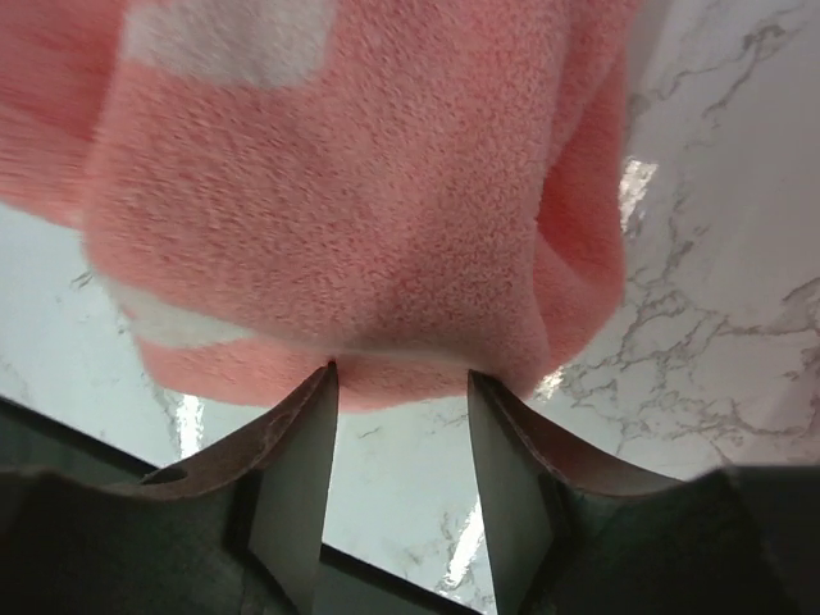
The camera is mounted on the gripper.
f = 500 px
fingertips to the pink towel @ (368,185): 0.06 m.
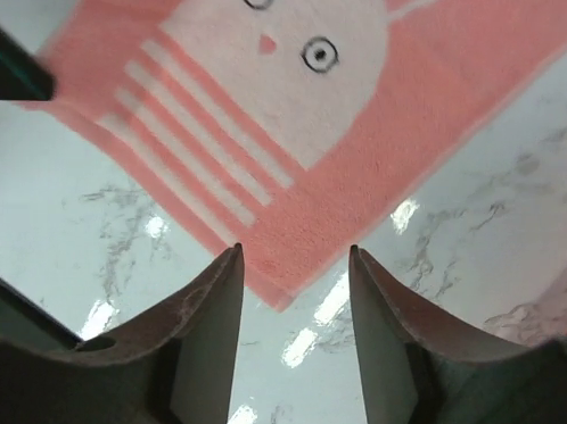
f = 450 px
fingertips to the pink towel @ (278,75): 0.16 m.
